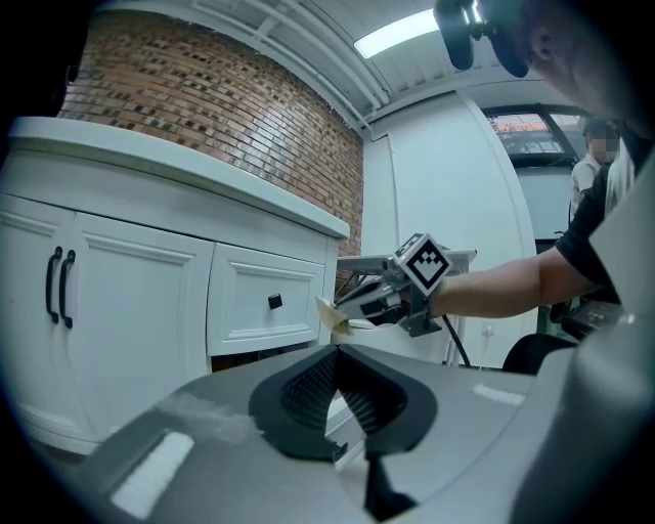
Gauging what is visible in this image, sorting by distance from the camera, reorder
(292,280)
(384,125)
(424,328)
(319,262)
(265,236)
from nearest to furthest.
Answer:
(424,328)
(265,236)
(292,280)
(319,262)
(384,125)

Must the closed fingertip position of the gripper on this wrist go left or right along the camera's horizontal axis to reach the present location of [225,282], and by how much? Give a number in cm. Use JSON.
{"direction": "left", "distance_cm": 21.2}

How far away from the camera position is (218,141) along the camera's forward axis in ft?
1.85

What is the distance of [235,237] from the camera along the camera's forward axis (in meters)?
0.29

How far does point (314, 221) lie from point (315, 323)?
28.6 centimetres

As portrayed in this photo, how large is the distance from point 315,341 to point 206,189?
465 millimetres

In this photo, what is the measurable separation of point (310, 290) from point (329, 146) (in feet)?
4.18

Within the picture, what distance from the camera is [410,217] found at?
111.2 cm

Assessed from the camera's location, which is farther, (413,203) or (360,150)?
(360,150)

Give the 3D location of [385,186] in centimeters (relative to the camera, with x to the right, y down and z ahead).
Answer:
(51.2, -70.7, 128.6)

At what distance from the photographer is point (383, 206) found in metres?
1.28

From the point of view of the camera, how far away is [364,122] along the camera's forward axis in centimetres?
134.2

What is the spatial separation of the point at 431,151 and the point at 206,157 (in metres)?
1.59

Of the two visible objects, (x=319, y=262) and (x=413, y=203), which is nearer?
(x=319, y=262)

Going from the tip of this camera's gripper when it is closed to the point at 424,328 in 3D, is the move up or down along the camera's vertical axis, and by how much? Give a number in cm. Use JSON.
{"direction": "down", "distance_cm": 5.3}

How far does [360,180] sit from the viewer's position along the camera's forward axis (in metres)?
1.42

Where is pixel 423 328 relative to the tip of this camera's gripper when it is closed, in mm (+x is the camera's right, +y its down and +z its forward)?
(147, 53, 112)

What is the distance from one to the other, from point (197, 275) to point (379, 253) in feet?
4.01

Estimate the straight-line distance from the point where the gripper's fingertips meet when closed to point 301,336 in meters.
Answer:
0.33

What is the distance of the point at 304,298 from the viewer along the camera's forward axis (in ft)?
1.33

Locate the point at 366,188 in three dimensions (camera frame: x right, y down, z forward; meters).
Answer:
(0.368, -0.737, 1.409)

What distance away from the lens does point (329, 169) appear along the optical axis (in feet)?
3.66

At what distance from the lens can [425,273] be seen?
0.19 m

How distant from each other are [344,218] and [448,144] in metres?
1.16

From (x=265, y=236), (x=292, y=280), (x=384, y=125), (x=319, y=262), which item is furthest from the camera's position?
(x=384, y=125)

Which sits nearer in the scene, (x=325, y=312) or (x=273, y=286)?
(x=325, y=312)

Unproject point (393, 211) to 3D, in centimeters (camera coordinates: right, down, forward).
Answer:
(54.1, -44.3, 121.3)
